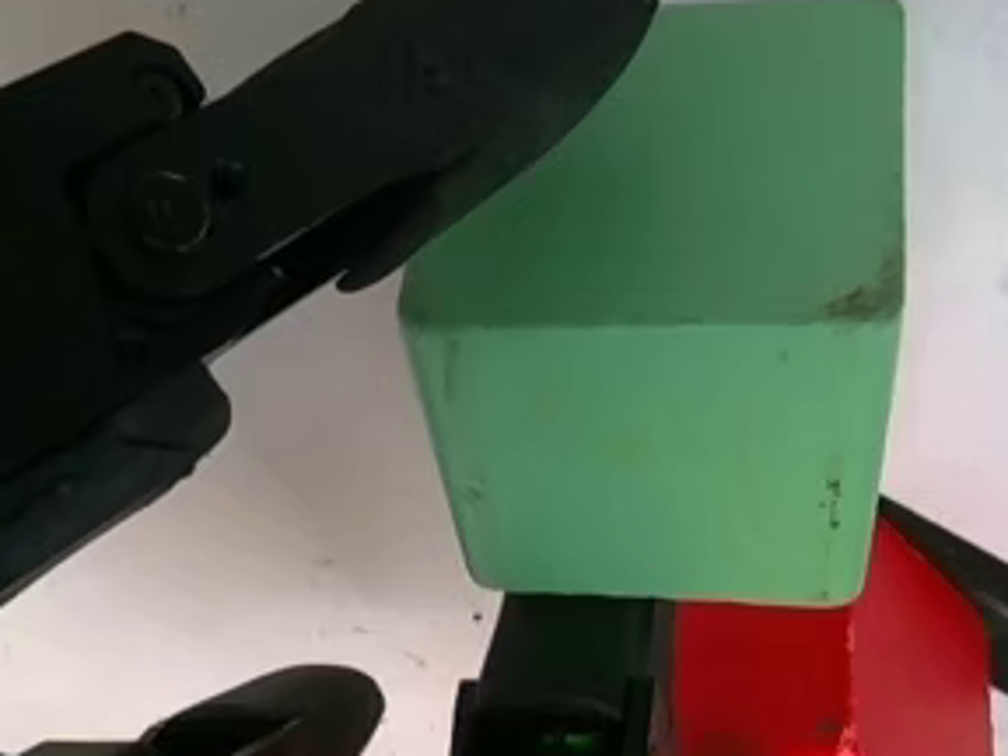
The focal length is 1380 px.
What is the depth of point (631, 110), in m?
0.137
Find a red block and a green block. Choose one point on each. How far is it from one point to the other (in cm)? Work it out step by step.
Red block: at (859, 701), depth ≈ 19.2 cm
Green block: at (649, 337), depth ≈ 12.4 cm
Offset across the image ≈ 6.0 cm
Depth offset = 19.2 − 12.4 = 6.8 cm
Straight-line distance = √(offset across the image² + depth offset²) = √(6.0² + 6.8²) = 9.1 cm
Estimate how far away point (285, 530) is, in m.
0.259
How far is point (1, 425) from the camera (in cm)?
8.3
